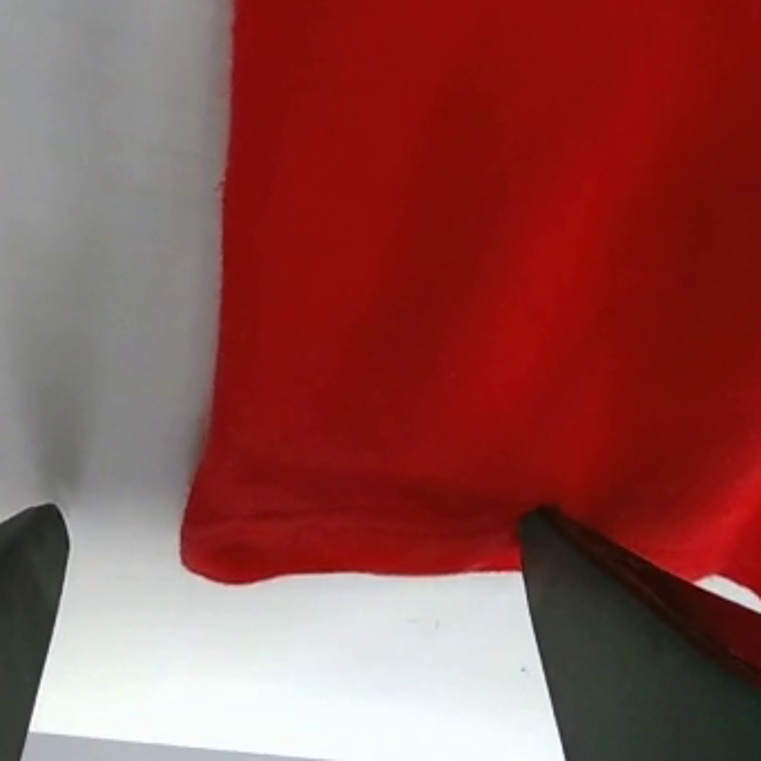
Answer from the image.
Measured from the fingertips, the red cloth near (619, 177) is 8.3 cm away.
